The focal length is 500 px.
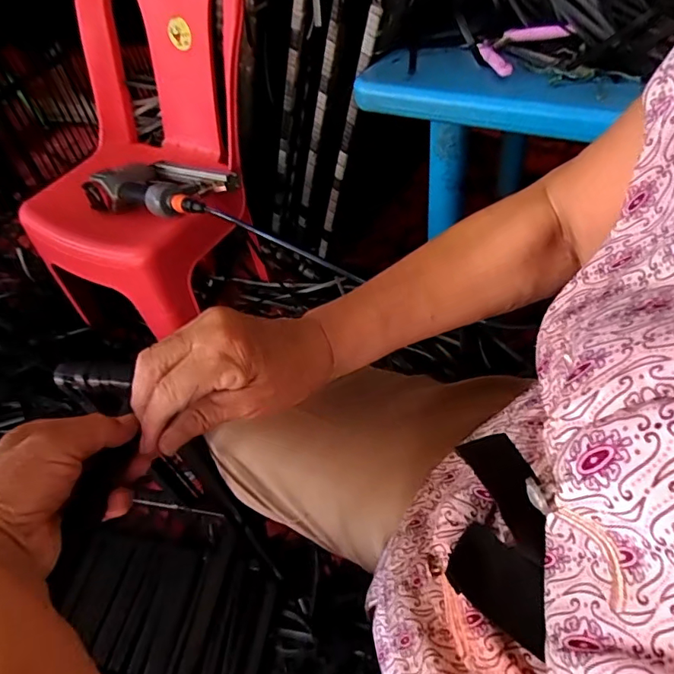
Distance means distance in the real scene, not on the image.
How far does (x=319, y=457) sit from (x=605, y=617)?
10.63 inches

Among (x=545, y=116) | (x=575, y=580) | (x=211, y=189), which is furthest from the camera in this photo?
(x=211, y=189)

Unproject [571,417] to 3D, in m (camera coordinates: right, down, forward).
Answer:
(0.075, 0.026, 0.161)

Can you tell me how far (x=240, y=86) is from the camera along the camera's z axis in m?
0.93

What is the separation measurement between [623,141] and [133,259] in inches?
26.73

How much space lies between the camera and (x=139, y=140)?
1046 mm

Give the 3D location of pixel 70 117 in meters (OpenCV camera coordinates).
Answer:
(-0.939, -0.773, 1.778)

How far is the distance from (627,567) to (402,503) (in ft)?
0.82

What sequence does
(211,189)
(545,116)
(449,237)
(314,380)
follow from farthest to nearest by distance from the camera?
(211,189) → (545,116) → (449,237) → (314,380)

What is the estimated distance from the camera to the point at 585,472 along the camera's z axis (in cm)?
14.6

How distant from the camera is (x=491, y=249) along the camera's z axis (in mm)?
356

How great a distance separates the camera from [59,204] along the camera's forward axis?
2.924 feet

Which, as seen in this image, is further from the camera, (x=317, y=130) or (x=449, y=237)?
(x=317, y=130)

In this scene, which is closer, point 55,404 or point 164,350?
point 164,350

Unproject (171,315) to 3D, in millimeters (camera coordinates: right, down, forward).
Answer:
(-277, -36, 845)

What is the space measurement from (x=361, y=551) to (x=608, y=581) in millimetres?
278

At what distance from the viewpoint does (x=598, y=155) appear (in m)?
0.33

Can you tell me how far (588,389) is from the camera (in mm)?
157

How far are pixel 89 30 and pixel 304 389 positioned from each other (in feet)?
3.14

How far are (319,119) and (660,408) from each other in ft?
2.75

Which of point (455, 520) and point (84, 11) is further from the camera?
point (84, 11)

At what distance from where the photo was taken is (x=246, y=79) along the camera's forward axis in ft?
3.00

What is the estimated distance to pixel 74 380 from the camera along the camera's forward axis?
1.198ft
